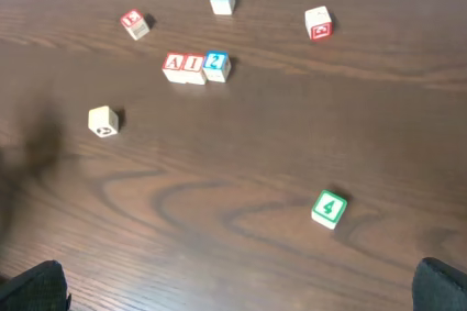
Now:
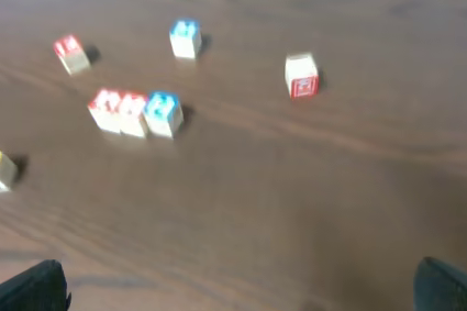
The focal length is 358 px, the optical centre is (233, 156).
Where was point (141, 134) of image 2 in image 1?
[202, 83]
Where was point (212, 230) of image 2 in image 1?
[263, 145]
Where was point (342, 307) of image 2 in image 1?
[353, 184]
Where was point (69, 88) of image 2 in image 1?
[138, 51]
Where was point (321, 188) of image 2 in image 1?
[337, 109]
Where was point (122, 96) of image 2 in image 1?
[186, 58]
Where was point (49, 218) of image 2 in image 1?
[151, 149]
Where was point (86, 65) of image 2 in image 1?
[147, 31]
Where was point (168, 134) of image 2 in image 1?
[222, 81]
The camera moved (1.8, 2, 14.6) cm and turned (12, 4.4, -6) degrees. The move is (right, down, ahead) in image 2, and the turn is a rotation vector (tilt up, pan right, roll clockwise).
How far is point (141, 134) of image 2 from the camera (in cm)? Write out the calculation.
In image 1: (202, 83)
Lens distortion: small
Corrected for the turn = (202, 83) rotated by (-12, -4.4, 6) degrees = (179, 154)
Shift in x = 179 - 141 = 38 px
Pixels from centre = 179 - 233 = -54 px
Depth = (focal length * move right - pixels from centre * move ahead) / shift = (358 * 1.8 - (-54) * 14.6) / 38 = (644.4 - (-788.4)) / 38 = 1432.8 / 38 = 37.7 cm
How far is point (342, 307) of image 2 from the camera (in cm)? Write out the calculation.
In image 1: (353, 184)
Lens distortion: small
Corrected for the turn = (353, 184) rotated by (-12, -4.4, 6) degrees = (320, 272)
Shift in y = 272 - 307 = -35 px
Pixels from centre = 272 - 156 = 116 px
Depth = (focal length * move down - pixels from centre * move ahead) / shift = (358 * 2 - 116 * 14.6) / (-35) = (716 - 1693.6) / (-35) = -977.6 / (-35) = 27.9 cm
